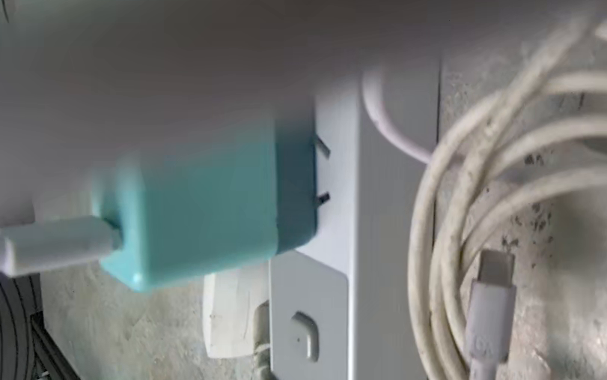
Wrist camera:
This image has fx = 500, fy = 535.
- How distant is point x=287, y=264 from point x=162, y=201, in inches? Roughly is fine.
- about 2 in
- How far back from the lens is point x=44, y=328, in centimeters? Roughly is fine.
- about 65 cm
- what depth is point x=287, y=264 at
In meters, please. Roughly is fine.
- about 0.16 m
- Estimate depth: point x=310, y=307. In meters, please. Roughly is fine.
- about 0.15 m
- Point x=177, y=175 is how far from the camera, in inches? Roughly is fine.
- about 5 in
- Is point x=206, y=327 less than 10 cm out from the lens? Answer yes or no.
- no
